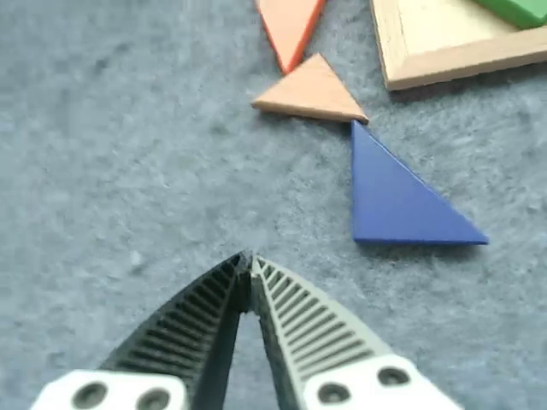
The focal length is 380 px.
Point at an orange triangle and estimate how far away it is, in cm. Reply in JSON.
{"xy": [312, 91], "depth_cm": 15.4}
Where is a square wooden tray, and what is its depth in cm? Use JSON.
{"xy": [432, 40], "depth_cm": 15.4}
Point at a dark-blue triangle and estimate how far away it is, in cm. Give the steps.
Position in the image: (397, 209)
Opposite edges: (366, 241), (422, 180)
Size in pixels = sqrt((422 - 366)^2 + (241 - 180)^2) = 83 px
Real size ≈ 3.0 cm
Distance from the camera = focal length * real size / size in pixels = 380 * 3.0 / 83 = 13.7 cm
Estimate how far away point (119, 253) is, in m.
0.172
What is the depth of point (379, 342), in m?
0.085
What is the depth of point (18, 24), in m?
0.196
